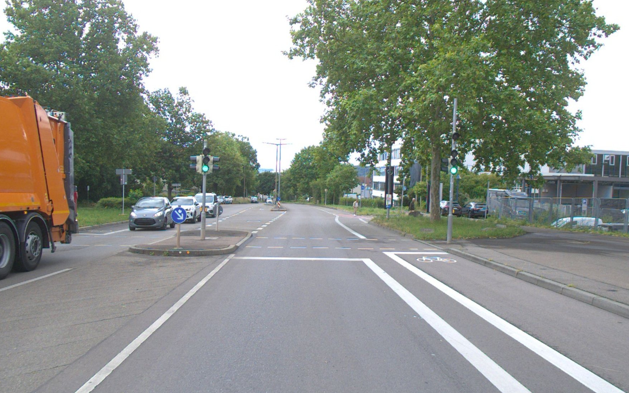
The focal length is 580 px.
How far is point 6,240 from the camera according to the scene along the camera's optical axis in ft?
35.0

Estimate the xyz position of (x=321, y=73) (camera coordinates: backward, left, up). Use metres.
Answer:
(-26.30, -0.34, 5.36)

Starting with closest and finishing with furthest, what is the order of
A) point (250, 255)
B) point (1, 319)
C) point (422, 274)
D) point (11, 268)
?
point (1, 319), point (11, 268), point (422, 274), point (250, 255)

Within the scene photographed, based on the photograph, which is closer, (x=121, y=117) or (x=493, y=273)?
(x=493, y=273)

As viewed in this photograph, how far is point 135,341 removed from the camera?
597 cm

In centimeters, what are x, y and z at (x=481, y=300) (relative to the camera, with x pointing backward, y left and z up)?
(-891, -258, -154)

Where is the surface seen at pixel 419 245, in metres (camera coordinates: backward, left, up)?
(-18.75, -3.40, -1.54)

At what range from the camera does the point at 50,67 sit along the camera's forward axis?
39.3 m

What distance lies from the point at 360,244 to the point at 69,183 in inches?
366

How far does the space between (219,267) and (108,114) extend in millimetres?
32663

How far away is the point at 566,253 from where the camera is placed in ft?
51.8

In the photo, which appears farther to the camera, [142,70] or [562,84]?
[142,70]

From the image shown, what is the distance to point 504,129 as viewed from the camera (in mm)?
24492

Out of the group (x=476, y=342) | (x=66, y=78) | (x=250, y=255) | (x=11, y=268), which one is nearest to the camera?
(x=476, y=342)

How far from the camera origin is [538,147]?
24.6 meters

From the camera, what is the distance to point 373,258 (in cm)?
1470

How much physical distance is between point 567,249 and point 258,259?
952 centimetres

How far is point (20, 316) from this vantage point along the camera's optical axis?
24.2ft

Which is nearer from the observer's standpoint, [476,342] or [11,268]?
[476,342]

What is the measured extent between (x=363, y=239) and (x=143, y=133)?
25317mm

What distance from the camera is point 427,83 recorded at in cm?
2181

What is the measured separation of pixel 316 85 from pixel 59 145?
1664 centimetres

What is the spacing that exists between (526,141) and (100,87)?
95.4ft
